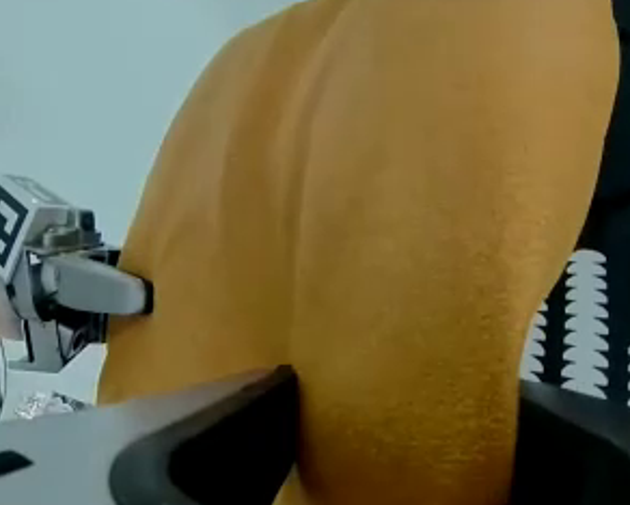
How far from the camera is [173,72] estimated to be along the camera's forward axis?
0.57 meters

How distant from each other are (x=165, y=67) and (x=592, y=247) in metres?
0.77

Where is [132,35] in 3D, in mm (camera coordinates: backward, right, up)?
(-524, -371, 402)

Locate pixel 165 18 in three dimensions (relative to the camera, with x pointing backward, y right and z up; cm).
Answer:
(-46.2, -27.4, 38.7)

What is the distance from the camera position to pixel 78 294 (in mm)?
217

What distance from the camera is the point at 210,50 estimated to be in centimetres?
49.4

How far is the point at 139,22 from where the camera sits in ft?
1.61

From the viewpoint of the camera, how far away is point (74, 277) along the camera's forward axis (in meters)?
0.21

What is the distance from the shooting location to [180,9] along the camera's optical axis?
1.430ft

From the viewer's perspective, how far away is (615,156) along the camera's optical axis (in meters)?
0.25

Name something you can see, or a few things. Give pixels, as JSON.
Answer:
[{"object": "pillow", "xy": [391, 370]}]

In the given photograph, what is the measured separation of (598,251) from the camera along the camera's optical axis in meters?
0.29

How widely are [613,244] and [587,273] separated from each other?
0.05 metres
